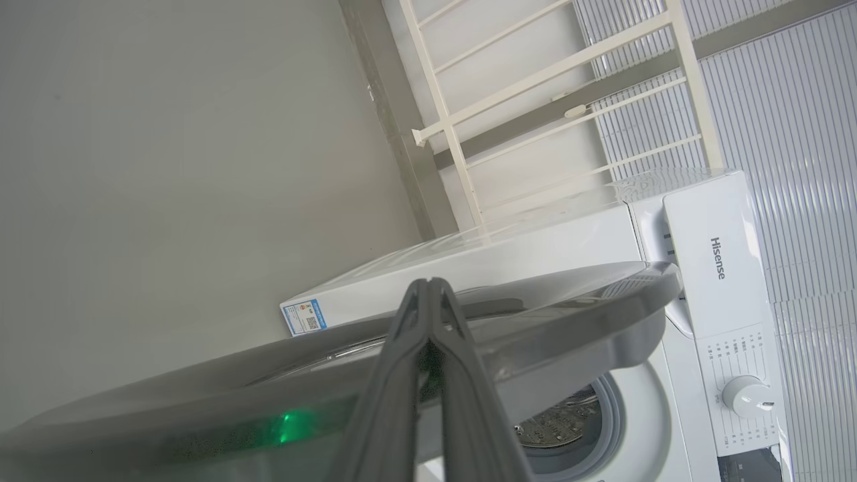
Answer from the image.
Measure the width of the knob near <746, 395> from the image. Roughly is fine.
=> To fit around the knob near <746, 395>, the fingers should spread 5 cm.
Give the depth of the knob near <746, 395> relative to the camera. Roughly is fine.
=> The distance from the camera to the knob near <746, 395> comes out to 35 cm.
